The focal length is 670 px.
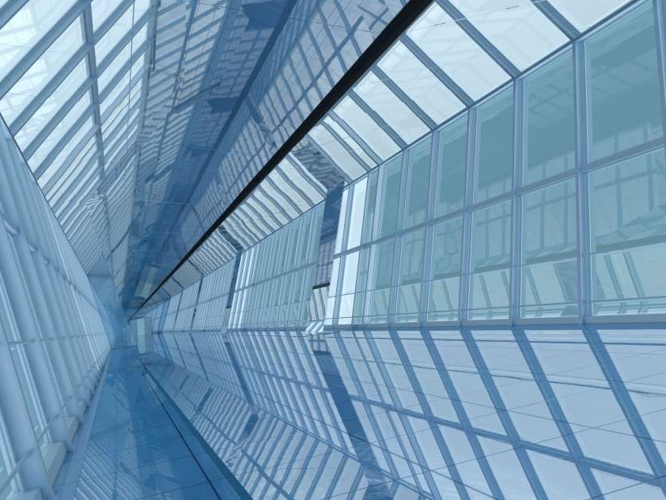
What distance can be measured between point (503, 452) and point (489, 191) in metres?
36.4

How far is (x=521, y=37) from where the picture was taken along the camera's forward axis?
9513mm

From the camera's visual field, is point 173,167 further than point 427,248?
No

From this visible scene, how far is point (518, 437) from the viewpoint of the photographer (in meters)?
4.28

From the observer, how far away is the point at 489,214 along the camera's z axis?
38650 mm

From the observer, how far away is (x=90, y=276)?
733 inches

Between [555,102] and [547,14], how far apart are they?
3683 cm

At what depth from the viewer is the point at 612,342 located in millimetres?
7810

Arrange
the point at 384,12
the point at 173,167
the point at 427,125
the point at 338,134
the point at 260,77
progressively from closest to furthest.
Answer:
the point at 384,12, the point at 260,77, the point at 338,134, the point at 173,167, the point at 427,125

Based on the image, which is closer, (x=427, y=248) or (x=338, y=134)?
(x=338, y=134)

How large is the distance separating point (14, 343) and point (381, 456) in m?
2.88

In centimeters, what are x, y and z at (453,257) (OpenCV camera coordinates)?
(649, 33, 3760)

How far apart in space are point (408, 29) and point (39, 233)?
812cm

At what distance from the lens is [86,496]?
184 inches

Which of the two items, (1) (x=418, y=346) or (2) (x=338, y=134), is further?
(2) (x=338, y=134)

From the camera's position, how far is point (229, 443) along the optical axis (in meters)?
5.65

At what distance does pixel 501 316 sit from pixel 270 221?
15559 millimetres

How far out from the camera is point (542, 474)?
349 centimetres

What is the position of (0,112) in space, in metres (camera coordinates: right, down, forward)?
(-5.36, -2.15, 10.71)

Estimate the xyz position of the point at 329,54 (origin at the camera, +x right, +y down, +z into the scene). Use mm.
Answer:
(-47, -2284, 7781)

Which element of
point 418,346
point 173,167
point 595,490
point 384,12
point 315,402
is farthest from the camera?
point 173,167

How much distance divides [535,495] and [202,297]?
5515cm

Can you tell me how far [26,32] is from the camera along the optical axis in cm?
749
